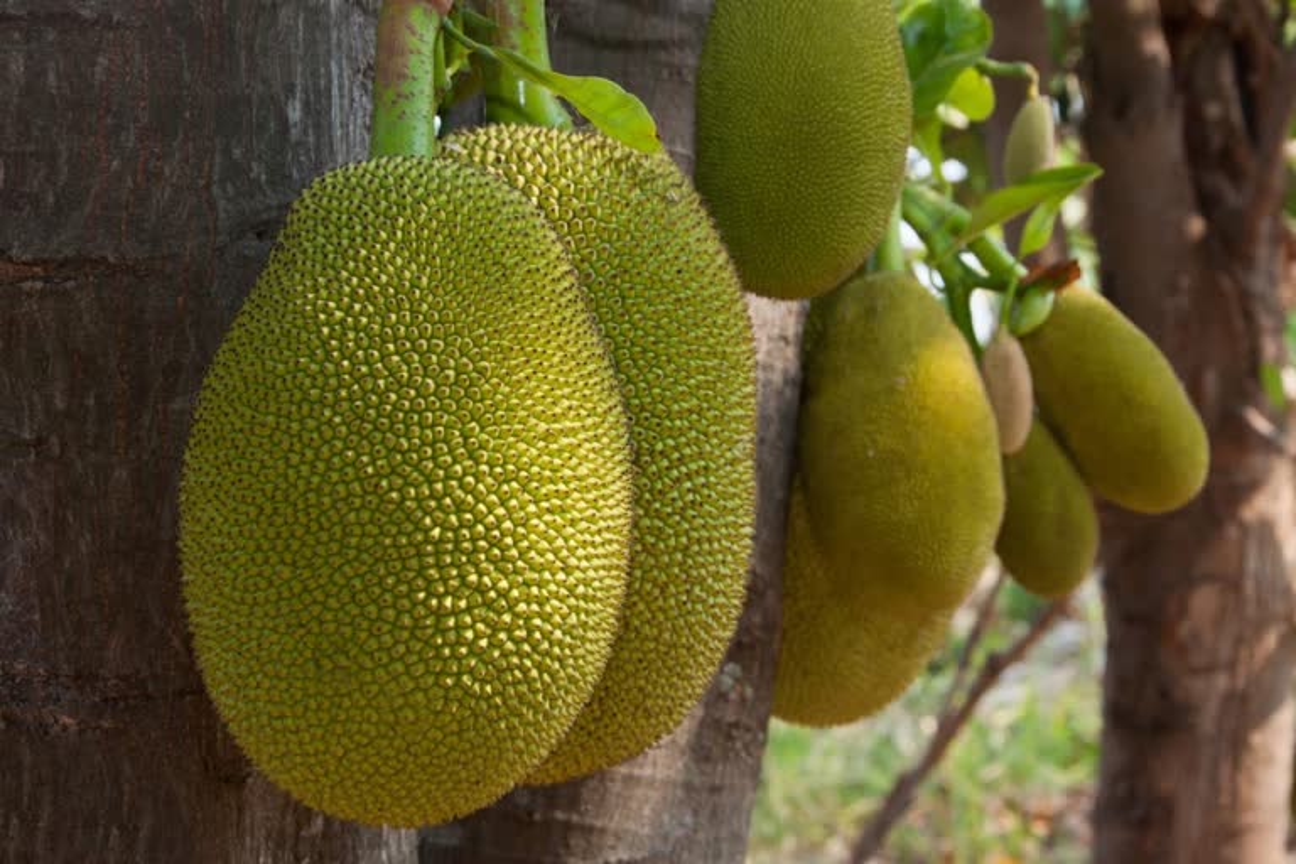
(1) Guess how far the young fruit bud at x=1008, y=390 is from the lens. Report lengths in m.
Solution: 1.642 meters
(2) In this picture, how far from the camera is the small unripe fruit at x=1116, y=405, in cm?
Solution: 172.8 centimeters
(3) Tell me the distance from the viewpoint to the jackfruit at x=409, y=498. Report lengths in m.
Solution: 1.118 meters
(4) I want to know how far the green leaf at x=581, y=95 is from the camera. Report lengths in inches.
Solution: 49.9 inches
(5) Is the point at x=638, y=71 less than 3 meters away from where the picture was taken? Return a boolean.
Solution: true
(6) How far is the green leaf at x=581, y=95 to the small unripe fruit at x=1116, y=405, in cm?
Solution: 64.0 centimeters
